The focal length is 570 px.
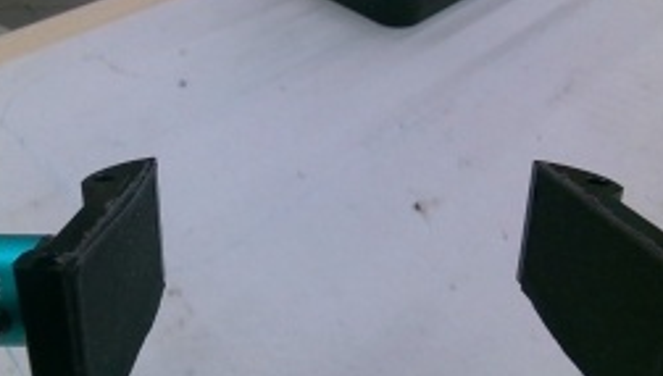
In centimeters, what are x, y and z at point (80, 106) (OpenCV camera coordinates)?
(-14.1, -4.6, 30.9)

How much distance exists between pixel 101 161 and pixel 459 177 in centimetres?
17.7

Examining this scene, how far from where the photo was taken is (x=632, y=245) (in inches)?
3.21

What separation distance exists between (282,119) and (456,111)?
0.314ft

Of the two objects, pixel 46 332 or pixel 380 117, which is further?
pixel 380 117

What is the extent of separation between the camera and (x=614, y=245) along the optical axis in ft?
0.279

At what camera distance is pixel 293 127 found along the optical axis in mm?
304

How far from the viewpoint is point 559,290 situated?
0.323 ft

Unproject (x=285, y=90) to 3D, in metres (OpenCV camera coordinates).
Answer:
(-0.027, -0.056, 0.327)

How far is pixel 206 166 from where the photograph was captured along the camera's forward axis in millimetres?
279

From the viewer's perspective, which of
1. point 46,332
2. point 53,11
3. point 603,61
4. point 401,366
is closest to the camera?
point 46,332

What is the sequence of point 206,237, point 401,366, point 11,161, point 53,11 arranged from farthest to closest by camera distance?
point 53,11 > point 11,161 > point 206,237 > point 401,366

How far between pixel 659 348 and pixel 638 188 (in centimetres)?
23.4

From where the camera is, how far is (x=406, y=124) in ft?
1.013

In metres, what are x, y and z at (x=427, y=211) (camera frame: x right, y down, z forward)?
(0.043, 0.011, 0.266)

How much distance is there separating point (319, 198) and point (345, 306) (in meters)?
0.059

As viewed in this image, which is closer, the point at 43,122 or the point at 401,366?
the point at 401,366

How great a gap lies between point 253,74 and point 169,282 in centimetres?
15.0

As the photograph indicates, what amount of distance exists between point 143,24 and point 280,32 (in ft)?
0.306

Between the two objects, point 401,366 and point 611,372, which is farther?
point 401,366

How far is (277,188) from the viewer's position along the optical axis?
272 mm

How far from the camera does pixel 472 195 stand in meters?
0.275

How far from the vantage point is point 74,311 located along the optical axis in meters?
0.068
